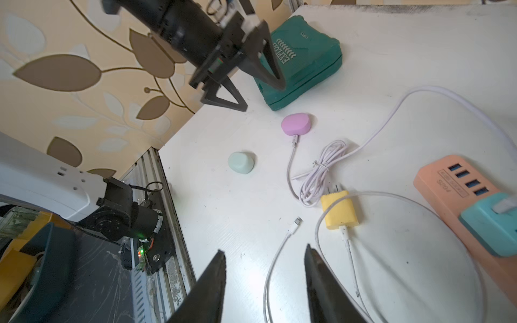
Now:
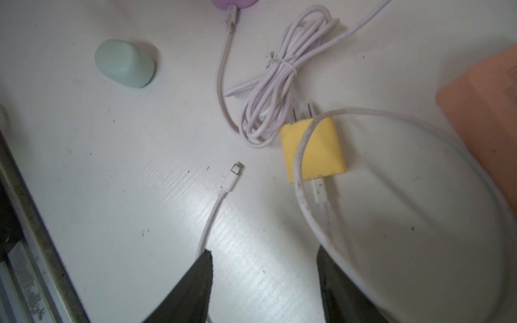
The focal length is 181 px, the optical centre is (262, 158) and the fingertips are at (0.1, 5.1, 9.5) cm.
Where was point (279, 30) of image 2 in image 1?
[320, 146]
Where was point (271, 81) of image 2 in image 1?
[315, 174]
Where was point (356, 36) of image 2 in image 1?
[363, 149]
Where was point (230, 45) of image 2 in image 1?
[294, 153]
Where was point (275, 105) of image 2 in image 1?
[317, 185]
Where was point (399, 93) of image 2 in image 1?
[390, 180]
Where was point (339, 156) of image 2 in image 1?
[353, 214]
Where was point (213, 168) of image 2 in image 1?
[283, 218]
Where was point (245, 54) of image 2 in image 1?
[302, 157]
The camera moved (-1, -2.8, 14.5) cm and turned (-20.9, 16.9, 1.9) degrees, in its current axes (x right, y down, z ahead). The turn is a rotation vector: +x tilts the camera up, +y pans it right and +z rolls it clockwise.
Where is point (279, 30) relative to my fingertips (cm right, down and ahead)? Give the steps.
Same point in image 1: (320, 146)
Lens distortion: small, but non-square pixels can throw off triangulation
Depth ≈ 17.6 cm
Right of the camera ≈ 1.6 cm
Down from the camera ≈ -11.6 cm
Offset = (right, down, depth) − fingertips = (1.6, -11.6, 17.6) − (0.1, 5.1, 9.5) = (1.5, -16.7, 8.1) cm
Would the fingertips close on that exact spot? no
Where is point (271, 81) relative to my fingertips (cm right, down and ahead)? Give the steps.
Same point in image 1: (315, 174)
Lens distortion: small, but non-square pixels can throw off triangulation
Depth ≈ 14.7 cm
Right of the camera ≈ 0.7 cm
Down from the camera ≈ -5.8 cm
Offset = (right, down, depth) − fingertips = (0.7, -5.8, 14.7) − (0.1, 5.1, 9.5) = (0.6, -10.9, 5.2) cm
Would the fingertips close on that exact spot? no
